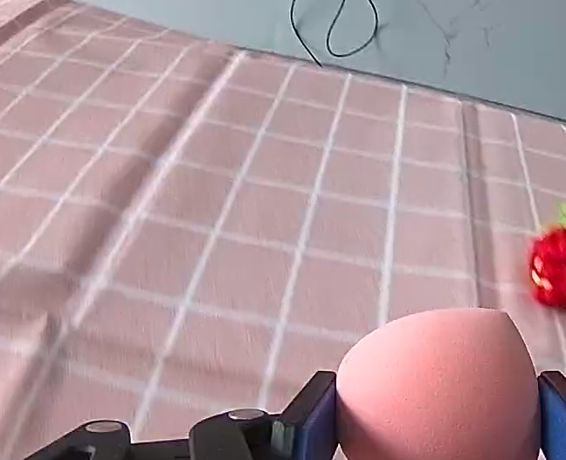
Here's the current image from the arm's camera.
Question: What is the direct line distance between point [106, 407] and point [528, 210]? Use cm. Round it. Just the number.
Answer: 24

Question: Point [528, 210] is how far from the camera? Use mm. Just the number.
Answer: 332

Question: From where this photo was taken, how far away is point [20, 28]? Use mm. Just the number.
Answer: 452

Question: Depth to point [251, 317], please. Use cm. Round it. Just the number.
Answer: 25

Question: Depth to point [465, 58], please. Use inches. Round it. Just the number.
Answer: 53

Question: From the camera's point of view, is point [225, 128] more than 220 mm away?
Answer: Yes.

